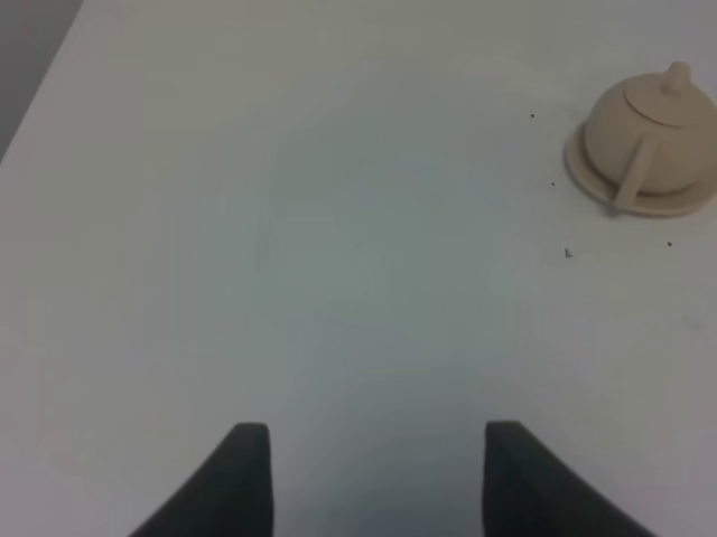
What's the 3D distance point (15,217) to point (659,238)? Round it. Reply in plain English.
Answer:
~35 cm
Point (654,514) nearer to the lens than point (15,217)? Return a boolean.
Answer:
True
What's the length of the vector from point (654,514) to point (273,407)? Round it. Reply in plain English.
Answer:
Roughly 17 cm.
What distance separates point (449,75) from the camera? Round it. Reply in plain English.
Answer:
Around 45 cm.
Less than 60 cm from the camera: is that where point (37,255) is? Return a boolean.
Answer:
True
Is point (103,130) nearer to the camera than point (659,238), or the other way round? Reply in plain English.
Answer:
That's point (659,238).
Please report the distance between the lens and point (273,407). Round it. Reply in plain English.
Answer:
Somewhere near 31 cm.
